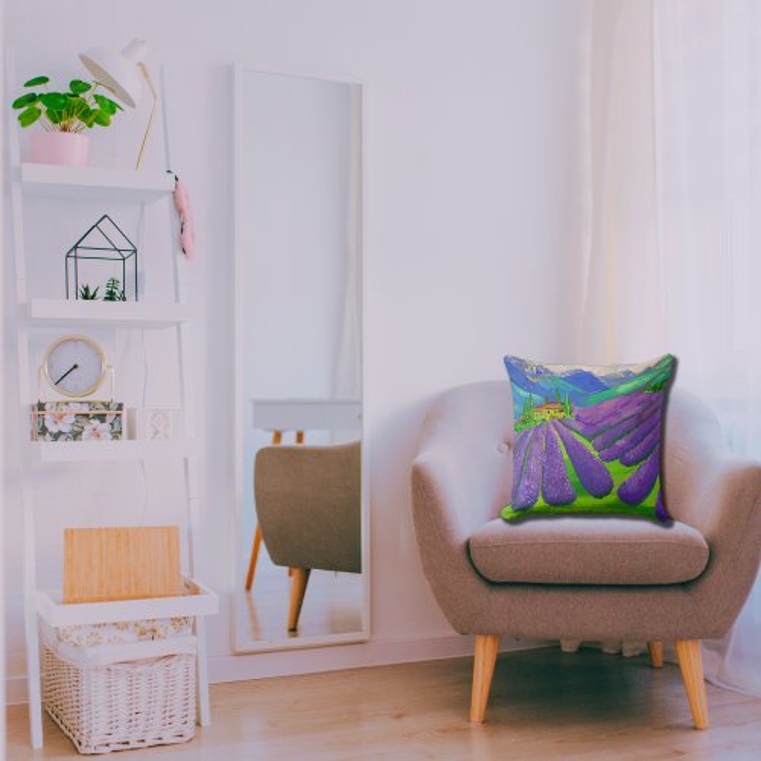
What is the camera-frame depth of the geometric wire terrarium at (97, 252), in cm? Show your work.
Opposite edges: (104, 213), (105, 301)
Actual span across the line of sight ≈ 21.9 cm
Apparent span = √((105 − 104)² + (301 − 213)²) = 88 px
Focal length ≈ 980 px
Depth = focal length × actual span / apparent span = 980 × 21.9 / 88 = 243.9 cm
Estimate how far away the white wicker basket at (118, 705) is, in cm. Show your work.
Opposite edges: (42, 697), (196, 697)
Actual span across the line of sight ≈ 32.0 cm
Apparent span = 196 − 42 = 154 px
Depth = focal length × actual span / apparent span = 980 × 32.0 / 154 = 203.6 cm
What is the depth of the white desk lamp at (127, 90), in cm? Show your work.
Opposite edges: (82, 52), (141, 167)
Actual span across the line of sight ≈ 28.3 cm
Apparent span = √((141 − 82)² + (167 − 52)²) = 129 px
Depth = focal length × actual span / apparent span = 980 × 28.3 / 129 = 215.0 cm
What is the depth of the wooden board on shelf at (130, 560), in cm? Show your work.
Opposite edges: (63, 566), (180, 562)
Actual span across the line of sight ≈ 24.9 cm
Apparent span = √((180 − 63)² + (566 − 562)²) = 117 px
Depth = focal length × actual span / apparent span = 980 × 24.9 / 117 = 208.6 cm
